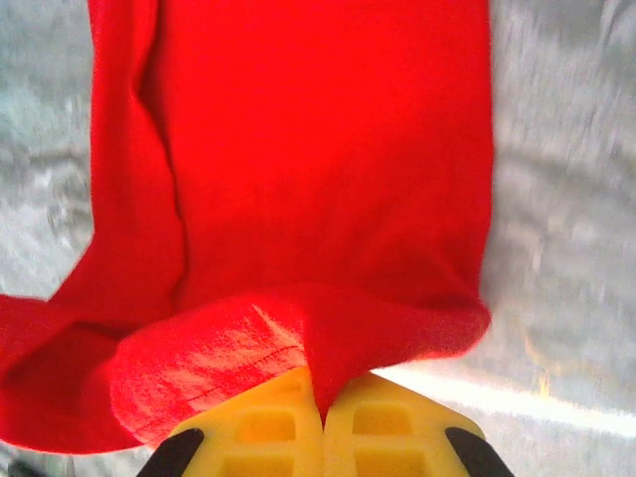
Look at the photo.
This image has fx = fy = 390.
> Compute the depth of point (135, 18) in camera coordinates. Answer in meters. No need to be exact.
0.23 meters.
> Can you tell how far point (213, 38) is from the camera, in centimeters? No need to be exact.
21 centimeters.
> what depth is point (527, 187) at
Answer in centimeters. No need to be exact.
14 centimeters.
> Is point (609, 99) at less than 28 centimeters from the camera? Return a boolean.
True
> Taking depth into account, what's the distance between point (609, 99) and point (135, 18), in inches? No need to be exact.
10 inches.
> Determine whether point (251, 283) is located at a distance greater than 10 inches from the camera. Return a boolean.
False
